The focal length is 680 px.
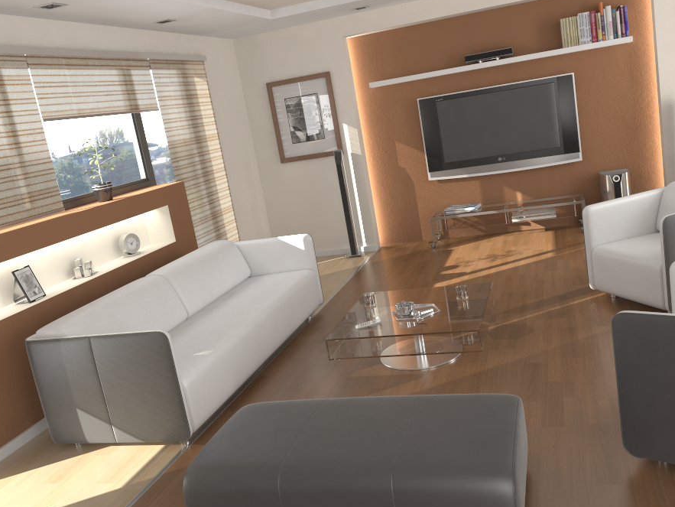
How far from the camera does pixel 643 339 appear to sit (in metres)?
2.53

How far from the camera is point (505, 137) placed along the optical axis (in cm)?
698

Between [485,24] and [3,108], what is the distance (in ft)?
15.3

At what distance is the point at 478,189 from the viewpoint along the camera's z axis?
7290mm

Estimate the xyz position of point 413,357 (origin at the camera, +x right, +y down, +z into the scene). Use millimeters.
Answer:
(479, 650, 4233)

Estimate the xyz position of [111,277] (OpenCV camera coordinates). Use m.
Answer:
(-1.63, 0.17, 4.93)

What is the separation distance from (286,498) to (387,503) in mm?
383

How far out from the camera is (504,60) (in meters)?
6.70

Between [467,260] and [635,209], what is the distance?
1930mm

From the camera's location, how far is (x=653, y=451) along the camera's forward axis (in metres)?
2.63

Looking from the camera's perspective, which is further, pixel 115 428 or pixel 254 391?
pixel 254 391

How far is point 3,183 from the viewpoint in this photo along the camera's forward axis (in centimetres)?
419

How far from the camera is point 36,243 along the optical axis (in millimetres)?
4283

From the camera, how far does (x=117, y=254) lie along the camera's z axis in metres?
5.43

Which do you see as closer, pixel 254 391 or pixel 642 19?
pixel 254 391

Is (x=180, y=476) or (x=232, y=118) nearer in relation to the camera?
(x=180, y=476)

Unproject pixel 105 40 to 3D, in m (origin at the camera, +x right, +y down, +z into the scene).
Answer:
(-1.79, -1.65, 5.30)

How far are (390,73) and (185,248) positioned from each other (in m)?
2.99

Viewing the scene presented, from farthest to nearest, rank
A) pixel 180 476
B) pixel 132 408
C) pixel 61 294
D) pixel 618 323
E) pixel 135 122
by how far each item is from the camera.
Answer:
pixel 135 122 > pixel 61 294 > pixel 132 408 > pixel 180 476 > pixel 618 323

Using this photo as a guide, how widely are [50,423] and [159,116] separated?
3.40 m

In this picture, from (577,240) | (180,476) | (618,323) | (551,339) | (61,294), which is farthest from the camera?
(577,240)

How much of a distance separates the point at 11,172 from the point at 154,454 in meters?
1.99

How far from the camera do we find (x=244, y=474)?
8.46ft
